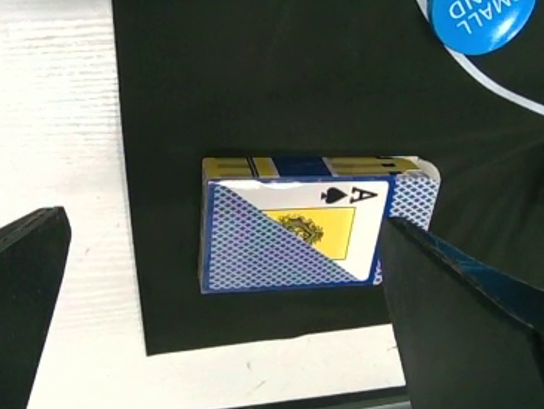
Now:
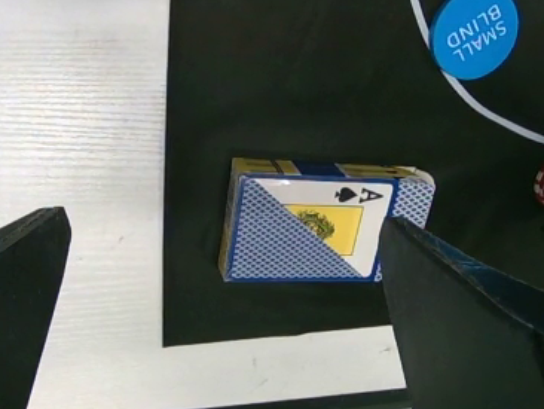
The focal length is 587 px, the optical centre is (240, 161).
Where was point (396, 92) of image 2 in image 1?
[390, 74]
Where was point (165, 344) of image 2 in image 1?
[149, 353]
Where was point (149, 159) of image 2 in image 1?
[108, 165]
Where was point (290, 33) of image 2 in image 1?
[258, 14]
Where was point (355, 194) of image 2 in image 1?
[345, 194]
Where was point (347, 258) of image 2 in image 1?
[339, 262]
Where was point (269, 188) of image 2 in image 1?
[244, 193]
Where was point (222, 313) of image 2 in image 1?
[208, 319]
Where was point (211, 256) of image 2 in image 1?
[190, 265]
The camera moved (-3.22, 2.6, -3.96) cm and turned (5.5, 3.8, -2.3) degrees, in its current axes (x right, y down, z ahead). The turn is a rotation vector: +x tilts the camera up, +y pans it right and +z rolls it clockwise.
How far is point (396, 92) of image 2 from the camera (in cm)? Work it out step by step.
In image 1: (390, 74)
Lens distortion: small
Corrected for the turn = (390, 74) rotated by (-5.5, -3.8, 2.3) degrees = (350, 137)
Parallax in x = 350 − 396 = -46 px
Pixels from centre = 350 − 240 = 110 px
Depth = (focal length × move right − pixels from centre × move ahead) / parallax = (587 × (-3.22) − 110 × (-3.96)) / (-46) = (-1890.14 − (-435.6)) / (-46) = -1454.54 / (-46) = 31.6 cm
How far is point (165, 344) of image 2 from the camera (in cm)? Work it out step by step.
In image 1: (149, 353)
Lens distortion: small
Corrected for the turn = (149, 353) rotated by (-5.5, -3.8, 2.3) degrees = (95, 416)
Parallax in y = 416 − 344 = 72 px
Pixels from centre = 416 − 161 = 255 px
Depth = (focal length × move down − pixels from centre × move ahead) / parallax = (587 × 2.6 − 255 × (-3.96)) / 72 = (1526.2 − (-1009.8)) / 72 = 2536 / 72 = 35.2 cm
